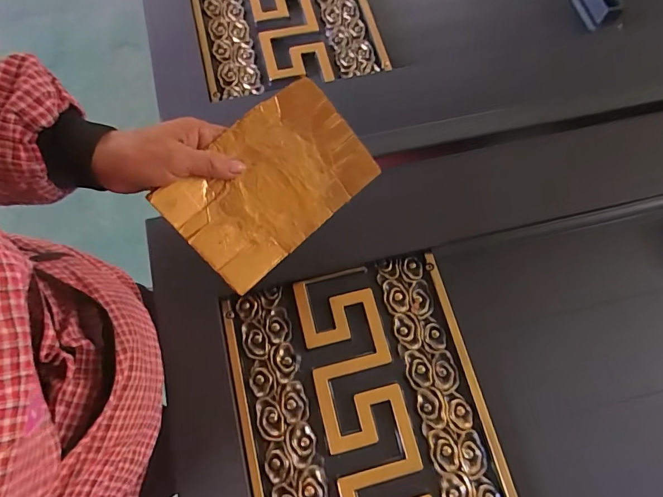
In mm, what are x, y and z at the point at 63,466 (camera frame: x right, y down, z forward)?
(-196, 159, 300)

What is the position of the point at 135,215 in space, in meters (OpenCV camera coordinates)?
(-0.577, -0.096, 1.210)

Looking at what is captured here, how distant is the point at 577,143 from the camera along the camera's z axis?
1.851 ft

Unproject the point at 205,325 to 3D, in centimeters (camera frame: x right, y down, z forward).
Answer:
(-21.4, 13.0, 69.5)

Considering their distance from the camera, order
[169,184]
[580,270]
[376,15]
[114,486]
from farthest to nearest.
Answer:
[376,15], [580,270], [114,486], [169,184]

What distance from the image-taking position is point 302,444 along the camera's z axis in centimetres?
44.6

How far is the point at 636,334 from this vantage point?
50.3 centimetres

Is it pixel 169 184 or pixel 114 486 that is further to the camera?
pixel 114 486

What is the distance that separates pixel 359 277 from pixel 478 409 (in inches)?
7.96

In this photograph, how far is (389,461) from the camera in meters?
0.442

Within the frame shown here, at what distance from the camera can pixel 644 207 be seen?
0.550 m

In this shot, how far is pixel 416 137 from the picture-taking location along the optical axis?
547 millimetres

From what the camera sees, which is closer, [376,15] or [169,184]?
[169,184]

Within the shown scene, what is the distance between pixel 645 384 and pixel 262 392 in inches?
17.75

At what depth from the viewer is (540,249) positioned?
1.732ft

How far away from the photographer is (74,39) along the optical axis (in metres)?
1.635

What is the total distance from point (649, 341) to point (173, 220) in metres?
0.562

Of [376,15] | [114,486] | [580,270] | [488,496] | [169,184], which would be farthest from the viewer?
[376,15]

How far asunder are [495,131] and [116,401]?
1.761 ft

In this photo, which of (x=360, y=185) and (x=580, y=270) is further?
(x=580, y=270)

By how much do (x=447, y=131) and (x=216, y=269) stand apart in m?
0.366

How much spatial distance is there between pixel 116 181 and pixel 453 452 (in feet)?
1.404

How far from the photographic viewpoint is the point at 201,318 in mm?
695
